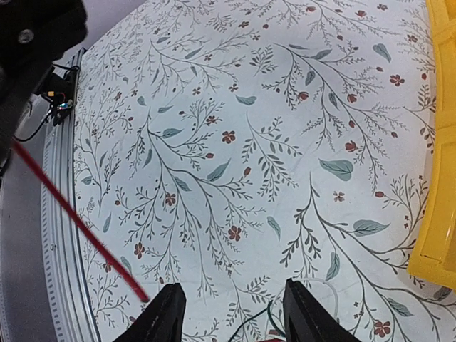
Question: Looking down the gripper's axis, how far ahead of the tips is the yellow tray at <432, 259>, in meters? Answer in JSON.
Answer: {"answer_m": 0.016}

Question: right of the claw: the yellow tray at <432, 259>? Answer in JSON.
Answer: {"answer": true}

